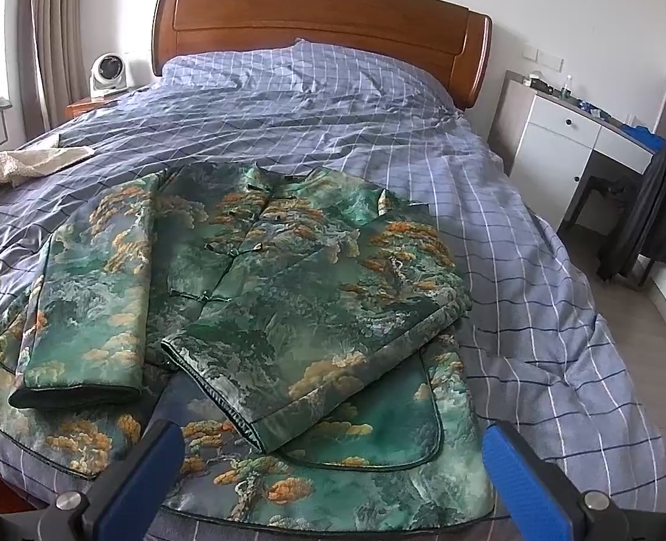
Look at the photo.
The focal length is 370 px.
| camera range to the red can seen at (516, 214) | Not in the image. |
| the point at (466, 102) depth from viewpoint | 174 centimetres. |
